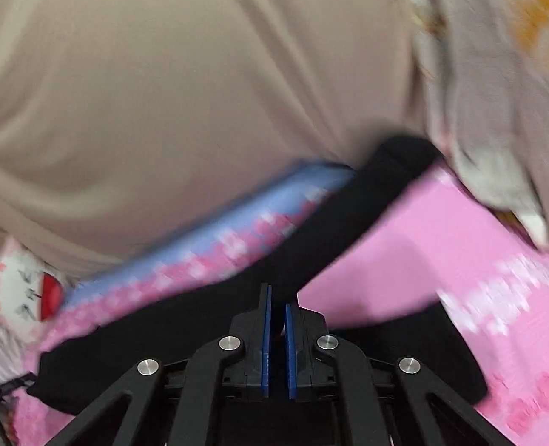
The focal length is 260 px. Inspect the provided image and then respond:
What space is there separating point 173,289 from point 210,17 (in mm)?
497

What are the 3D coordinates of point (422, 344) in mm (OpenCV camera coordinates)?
(136, 112, 195)

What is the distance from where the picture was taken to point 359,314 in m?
0.269

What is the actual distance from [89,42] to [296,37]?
1.104ft

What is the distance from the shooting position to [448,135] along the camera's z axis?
1.043ft

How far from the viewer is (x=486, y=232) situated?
0.249 meters

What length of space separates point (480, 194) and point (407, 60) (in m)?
0.244

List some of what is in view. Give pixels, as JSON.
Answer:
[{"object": "grey patterned blanket", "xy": [525, 102]}, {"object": "pants", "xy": [321, 238]}]

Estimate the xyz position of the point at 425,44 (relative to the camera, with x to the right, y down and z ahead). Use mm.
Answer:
(210, -252, 260)

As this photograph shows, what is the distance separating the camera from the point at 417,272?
0.270 metres

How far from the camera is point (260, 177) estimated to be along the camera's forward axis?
20.07 inches

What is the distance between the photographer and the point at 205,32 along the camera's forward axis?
30.9cm

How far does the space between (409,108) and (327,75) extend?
0.160m

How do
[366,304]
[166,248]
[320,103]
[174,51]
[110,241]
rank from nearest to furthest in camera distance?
1. [366,304]
2. [174,51]
3. [320,103]
4. [110,241]
5. [166,248]

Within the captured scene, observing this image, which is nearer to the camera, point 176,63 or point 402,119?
point 176,63

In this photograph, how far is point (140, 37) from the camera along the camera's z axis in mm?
290

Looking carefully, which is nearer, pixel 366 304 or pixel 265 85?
pixel 366 304

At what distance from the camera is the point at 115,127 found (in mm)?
371
